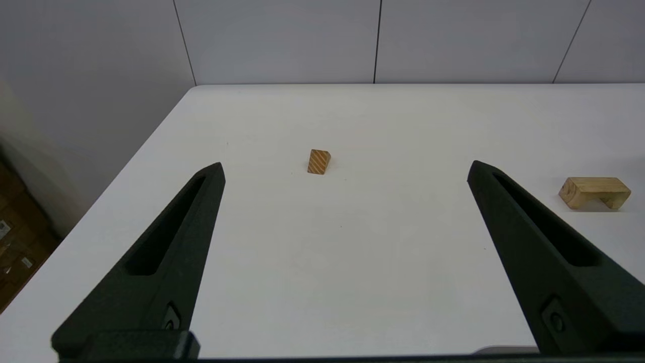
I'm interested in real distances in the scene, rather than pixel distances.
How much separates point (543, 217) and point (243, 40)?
2.271ft

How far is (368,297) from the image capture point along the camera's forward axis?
1.028 ft

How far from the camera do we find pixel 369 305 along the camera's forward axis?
0.31m

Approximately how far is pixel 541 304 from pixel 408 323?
0.23 metres

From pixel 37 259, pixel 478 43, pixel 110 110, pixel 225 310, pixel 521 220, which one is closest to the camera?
pixel 521 220

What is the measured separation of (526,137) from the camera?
0.54 metres

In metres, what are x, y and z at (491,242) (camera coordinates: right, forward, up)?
(0.186, 0.365, -0.064)

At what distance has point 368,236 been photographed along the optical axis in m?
0.37

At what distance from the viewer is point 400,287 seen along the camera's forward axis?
322 millimetres

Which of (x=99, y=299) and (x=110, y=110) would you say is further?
(x=110, y=110)

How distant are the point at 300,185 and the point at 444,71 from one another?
0.46m

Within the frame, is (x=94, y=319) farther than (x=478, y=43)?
No

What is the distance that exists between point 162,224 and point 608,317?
0.334 ft

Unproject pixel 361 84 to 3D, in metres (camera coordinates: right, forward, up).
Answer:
(0.074, 0.710, 0.221)

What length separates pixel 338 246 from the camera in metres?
0.36

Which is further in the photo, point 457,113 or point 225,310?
point 457,113

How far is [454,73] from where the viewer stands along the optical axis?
0.71 meters

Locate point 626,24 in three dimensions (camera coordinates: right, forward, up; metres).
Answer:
(0.598, 0.646, 0.321)

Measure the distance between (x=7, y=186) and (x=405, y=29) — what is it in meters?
1.14

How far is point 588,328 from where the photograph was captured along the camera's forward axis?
0.07 meters

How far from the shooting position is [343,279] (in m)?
0.33

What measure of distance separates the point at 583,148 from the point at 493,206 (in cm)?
54.4

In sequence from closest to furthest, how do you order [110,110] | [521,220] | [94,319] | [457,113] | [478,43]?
[94,319] → [521,220] → [457,113] → [478,43] → [110,110]
